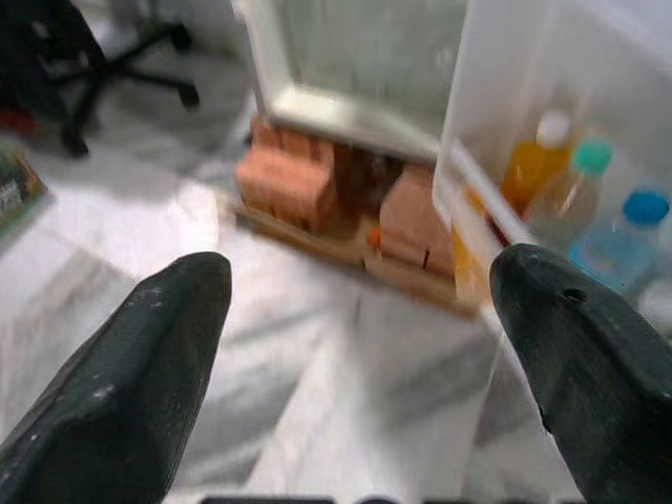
Would swinging the camera right bring the white cap at pixel (553,128) closer to the middle of the image?
Answer:
yes
To push the white cap at pixel (553,128) off the farther of the photo's left and right edges, which side of it do I poke, right or left?
Answer:
right
